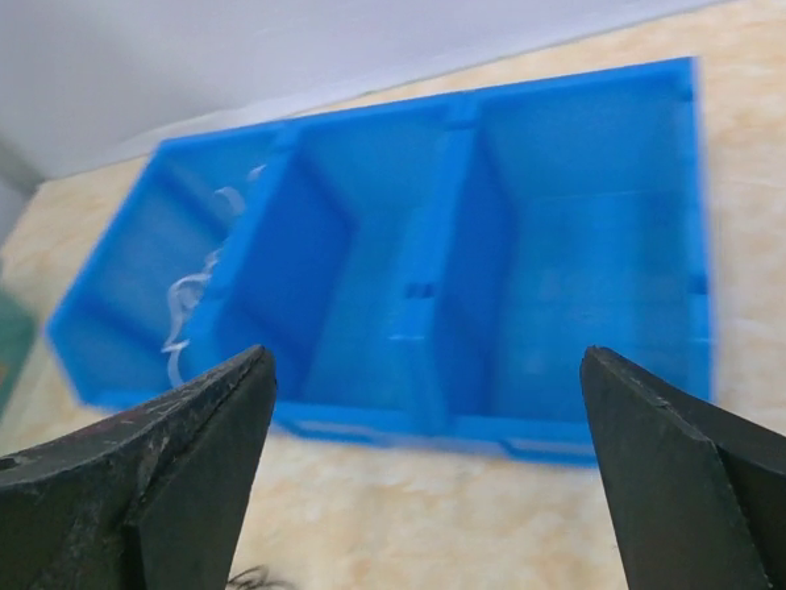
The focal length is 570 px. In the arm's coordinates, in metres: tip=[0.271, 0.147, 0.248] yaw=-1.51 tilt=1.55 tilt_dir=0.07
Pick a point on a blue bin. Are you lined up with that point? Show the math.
Blue bin: pixel (454, 235)
Going straight down, the gripper lands at: (577, 558)
Gap right in the image ≈ -0.033 m
Gap up in the image ≈ 0.161 m
Image right, in the arm's axes = (cos(yaw), sin(yaw)) = (cos(-1.51), sin(-1.51)) = (0.061, -0.998)
Image up, in the arm's axes = (-sin(yaw), cos(yaw)) = (0.998, 0.061)
Move = gap right * image right + gap up * image up = -0.033 * (0.061, -0.998) + 0.161 * (0.998, 0.061) = (0.159, 0.043) m
New position = tip + move = (0.271, 0.147) + (0.159, 0.043) = (0.430, 0.190) m
Distance to move = sqrt(0.159^2 + 0.043^2) = 0.165 m
Lined up (within 0.02 m)? 0.165 >= 0.02, so no
